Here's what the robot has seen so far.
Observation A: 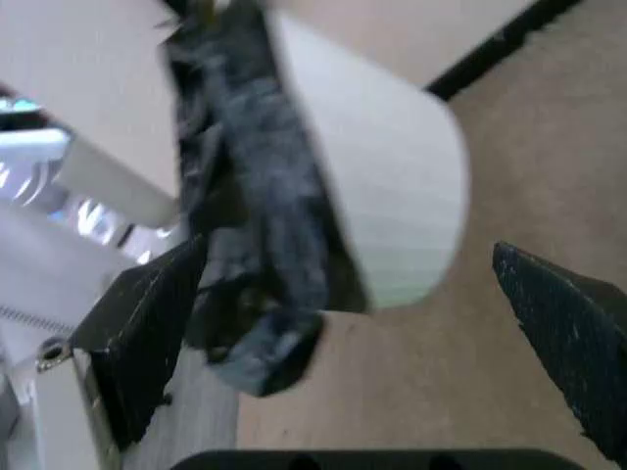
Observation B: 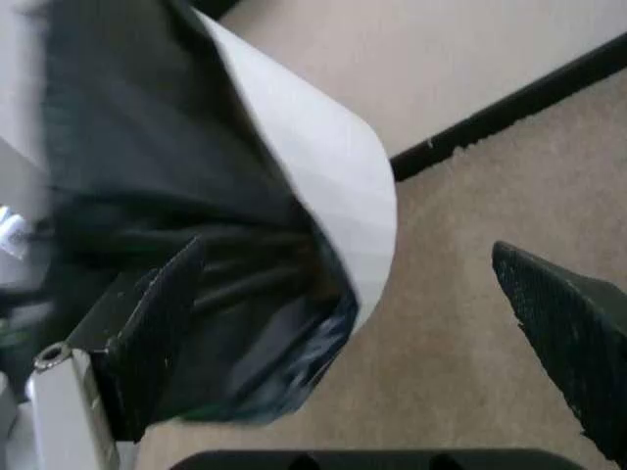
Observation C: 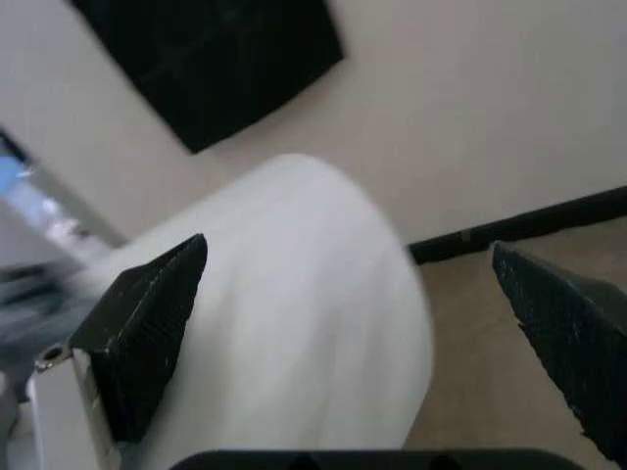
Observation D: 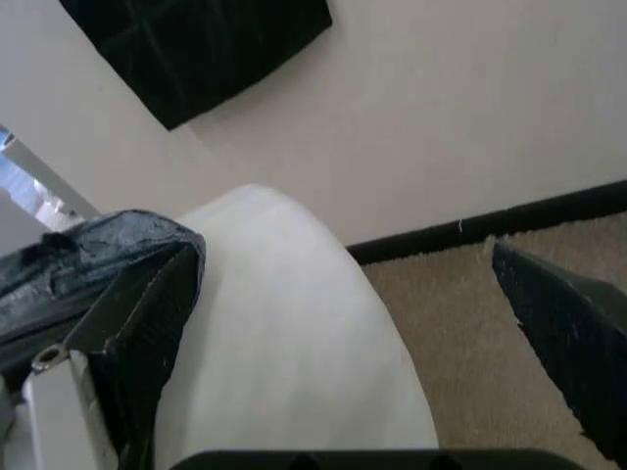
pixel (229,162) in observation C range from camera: 0.609 m
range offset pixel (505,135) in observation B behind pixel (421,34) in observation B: 0.082 m
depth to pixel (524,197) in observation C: 0.551 m
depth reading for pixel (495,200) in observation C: 0.566 m
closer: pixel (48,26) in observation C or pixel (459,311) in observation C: Pixel (48,26) in observation C
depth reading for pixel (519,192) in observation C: 0.547 m
